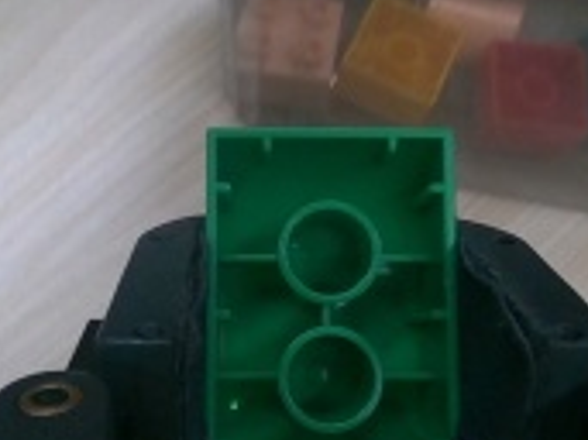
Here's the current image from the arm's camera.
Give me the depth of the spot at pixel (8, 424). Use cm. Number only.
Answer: 6.7
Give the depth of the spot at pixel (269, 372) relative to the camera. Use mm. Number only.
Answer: 96
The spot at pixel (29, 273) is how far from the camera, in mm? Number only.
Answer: 232
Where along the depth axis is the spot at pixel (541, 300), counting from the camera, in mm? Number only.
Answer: 85
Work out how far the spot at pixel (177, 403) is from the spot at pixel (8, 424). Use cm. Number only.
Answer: 1.7
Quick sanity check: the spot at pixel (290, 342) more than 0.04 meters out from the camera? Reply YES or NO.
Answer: YES
